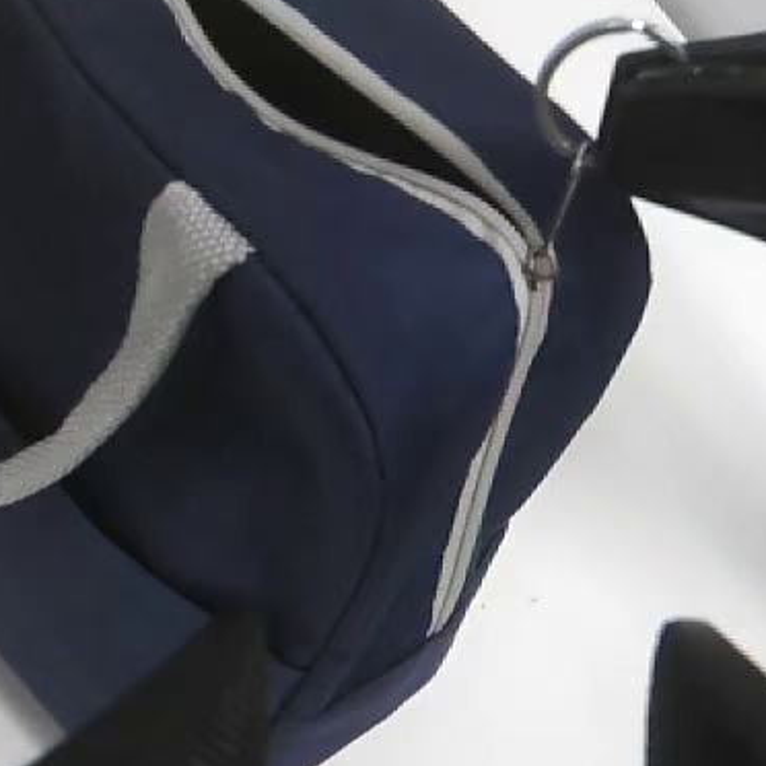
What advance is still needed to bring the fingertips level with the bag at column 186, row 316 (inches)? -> approximately 3.4 in
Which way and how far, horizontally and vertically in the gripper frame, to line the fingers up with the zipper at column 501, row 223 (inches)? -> 0.3 in right, then 1.6 in up
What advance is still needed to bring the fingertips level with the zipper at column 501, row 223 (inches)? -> approximately 4.1 in
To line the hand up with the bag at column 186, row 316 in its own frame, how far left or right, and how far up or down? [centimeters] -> 5.2 cm left, then 2.7 cm up
